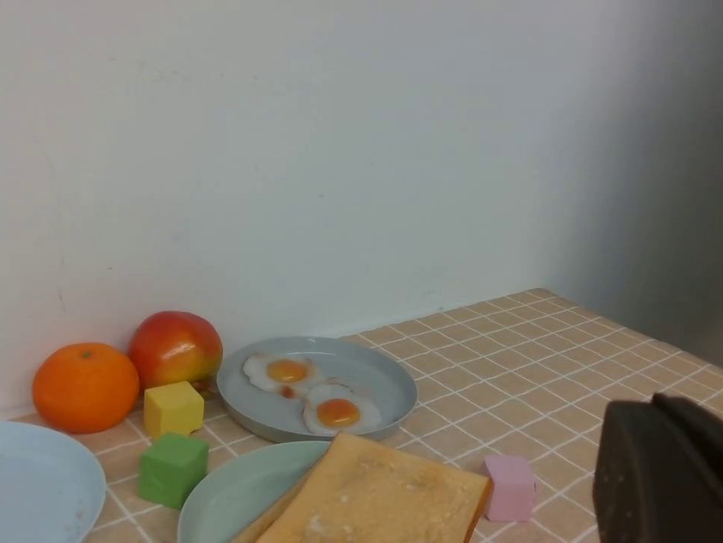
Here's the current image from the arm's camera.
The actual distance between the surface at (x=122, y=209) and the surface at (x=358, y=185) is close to twenty-five centimetres.
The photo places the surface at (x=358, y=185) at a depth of seventy-two centimetres.
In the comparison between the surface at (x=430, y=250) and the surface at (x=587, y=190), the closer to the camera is the surface at (x=430, y=250).
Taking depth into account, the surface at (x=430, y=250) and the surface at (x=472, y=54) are twenty-three centimetres apart.
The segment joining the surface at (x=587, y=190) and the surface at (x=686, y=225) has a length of forty centimetres.
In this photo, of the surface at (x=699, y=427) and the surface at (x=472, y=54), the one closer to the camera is the surface at (x=699, y=427).
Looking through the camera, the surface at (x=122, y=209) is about fifty-six centimetres away.
